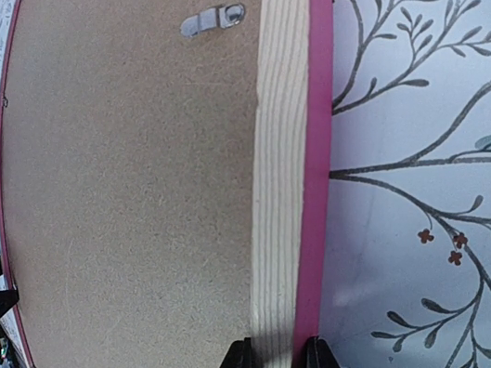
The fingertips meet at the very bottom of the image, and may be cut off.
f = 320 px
Gripper aimed at the small metal clip at (223, 17), within 5 cm?
Options: Yes | No
-> No
What's the depth to the small metal clip at (223, 17)?
Options: 9.8 cm | 5.3 cm
-> 9.8 cm
